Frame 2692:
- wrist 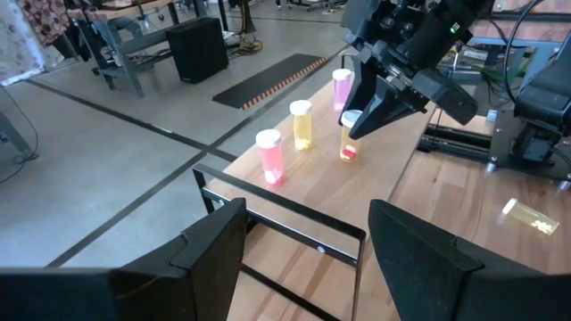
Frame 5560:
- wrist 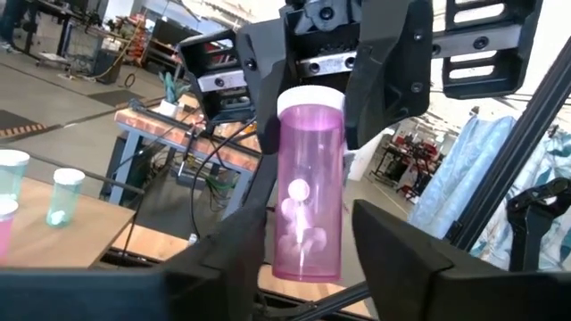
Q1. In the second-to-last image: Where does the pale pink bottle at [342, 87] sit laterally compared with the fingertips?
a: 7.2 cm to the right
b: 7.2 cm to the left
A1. a

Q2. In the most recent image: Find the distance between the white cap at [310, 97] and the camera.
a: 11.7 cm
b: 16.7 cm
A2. a

